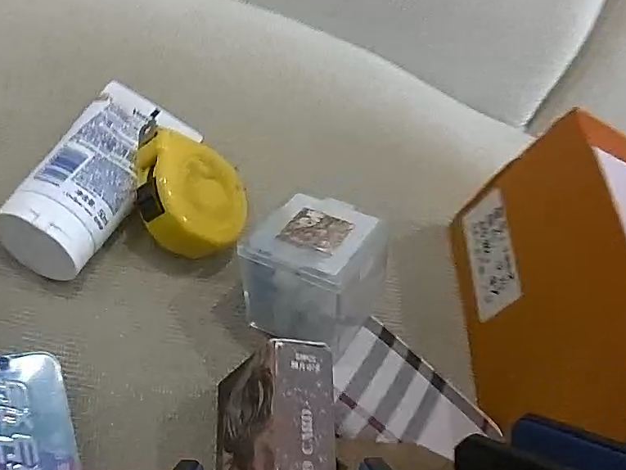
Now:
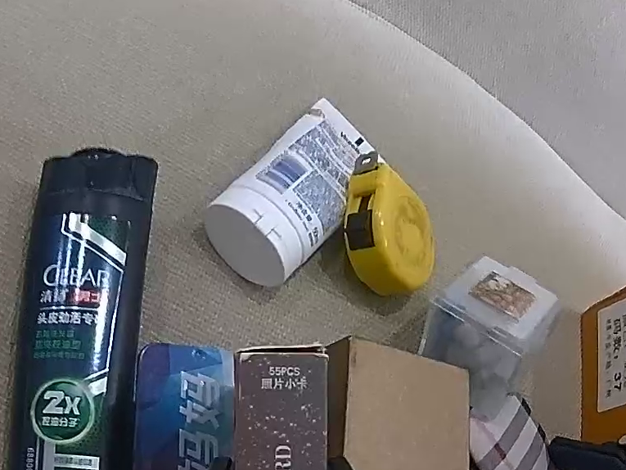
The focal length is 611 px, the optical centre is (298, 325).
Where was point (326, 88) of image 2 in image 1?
[121, 70]
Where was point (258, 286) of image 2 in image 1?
[61, 281]
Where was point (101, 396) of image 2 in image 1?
out of view
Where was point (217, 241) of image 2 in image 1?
[13, 249]
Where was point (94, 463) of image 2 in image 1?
out of view
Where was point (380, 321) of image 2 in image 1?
[203, 284]
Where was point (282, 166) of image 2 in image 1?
[61, 160]
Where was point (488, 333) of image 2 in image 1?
[298, 275]
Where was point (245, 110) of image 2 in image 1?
[34, 116]
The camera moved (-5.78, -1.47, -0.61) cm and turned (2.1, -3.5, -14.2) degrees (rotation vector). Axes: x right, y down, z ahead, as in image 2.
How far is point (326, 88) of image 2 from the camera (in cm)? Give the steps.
Match in image 1: (121, 70)
Lens distortion: too large to triangulate
Depth ≈ 31.6 cm
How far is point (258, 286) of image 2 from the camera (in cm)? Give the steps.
Match in image 1: (61, 281)
Lens distortion: too large to triangulate
Depth ≈ 24.6 cm
